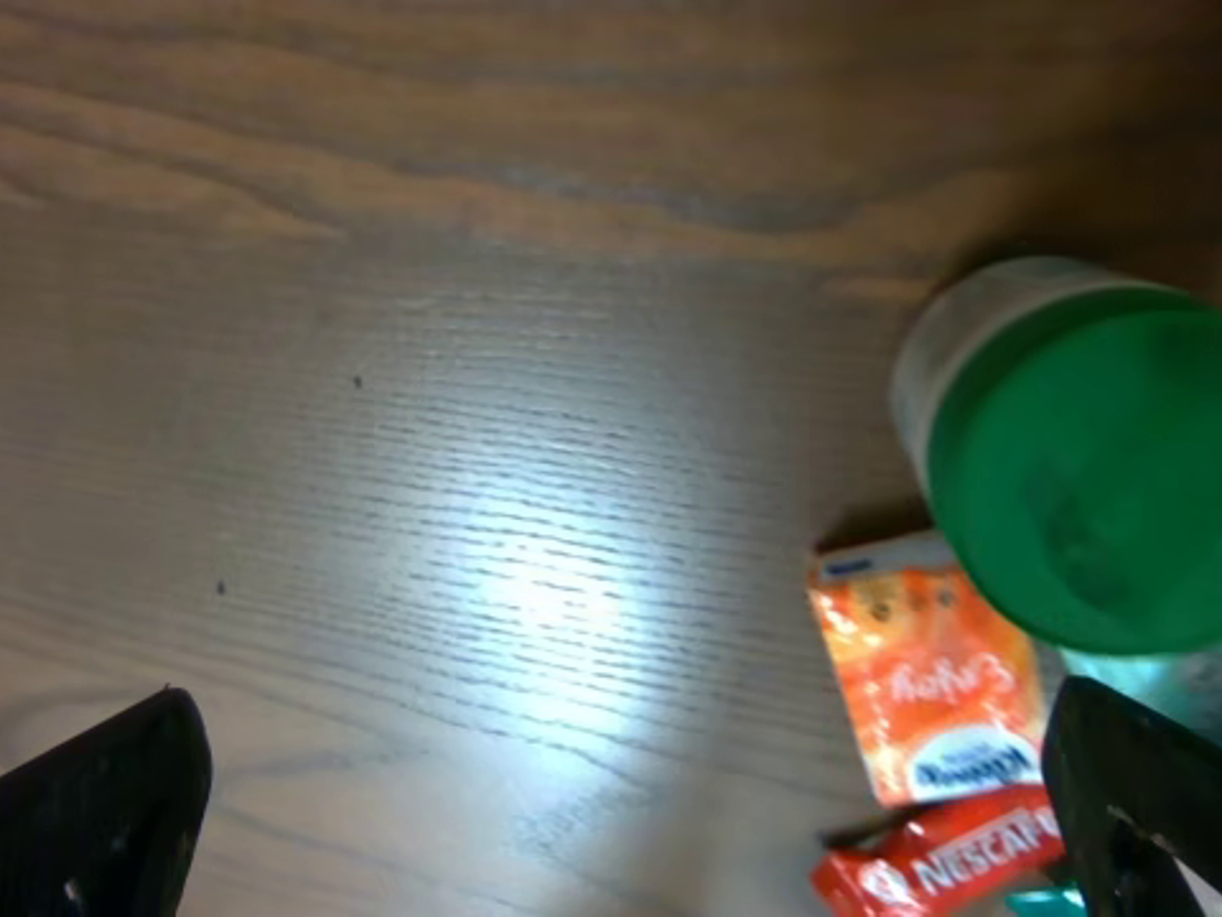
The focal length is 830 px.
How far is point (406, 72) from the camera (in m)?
0.227
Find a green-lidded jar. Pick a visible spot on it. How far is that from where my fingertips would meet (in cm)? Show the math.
Where the fingertips would meet: at (609, 758), depth ≈ 9.5 cm
Green-lidded jar: at (1131, 431), depth ≈ 14.0 cm
Ahead = object depth - fingertip depth = 14.0 - 9.5 = 4.5 cm
Right of the fingertips ≈ 8.9 cm
Down from the fingertips ≈ -3.9 cm
Straight-line distance = √(ahead² + right² + down²) = √(4.5² + 8.9² + (-3.9)²) = 10.7 cm
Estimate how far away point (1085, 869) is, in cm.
8.7
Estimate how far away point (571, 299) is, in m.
0.238
